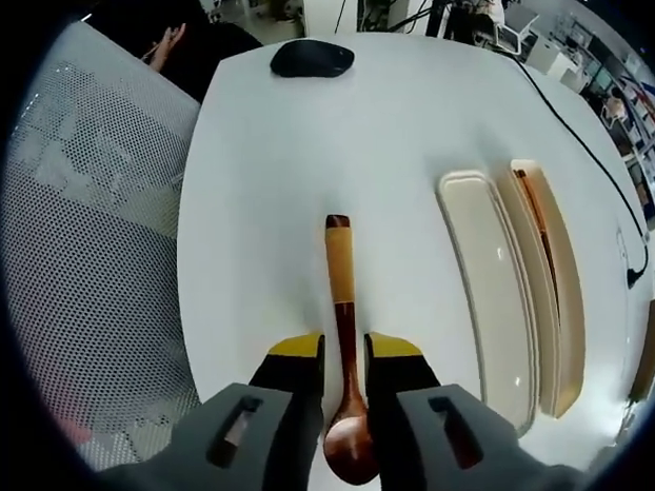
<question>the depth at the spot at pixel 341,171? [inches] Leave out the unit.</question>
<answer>6.2</answer>
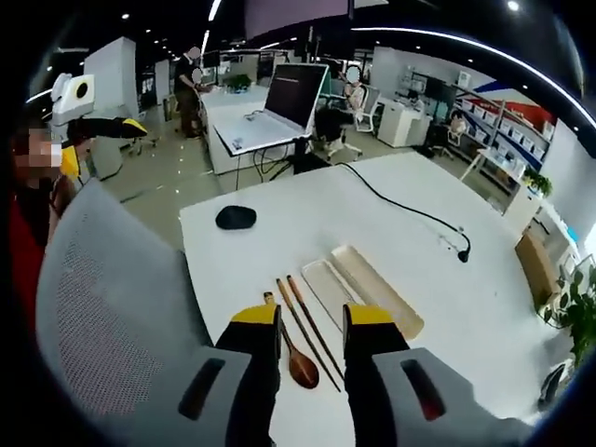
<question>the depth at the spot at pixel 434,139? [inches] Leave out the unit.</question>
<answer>137.2</answer>
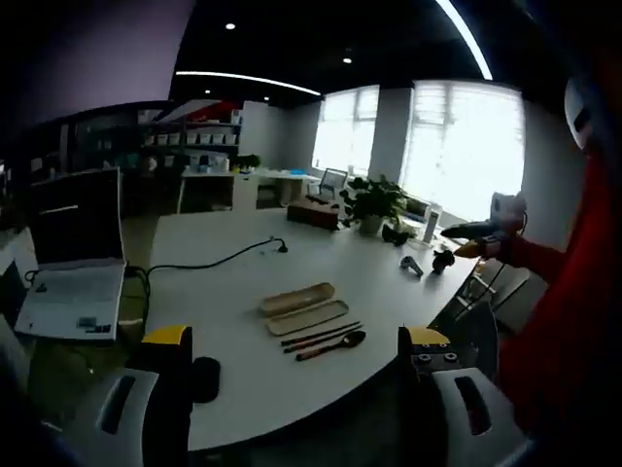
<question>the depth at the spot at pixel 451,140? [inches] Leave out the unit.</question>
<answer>75.6</answer>
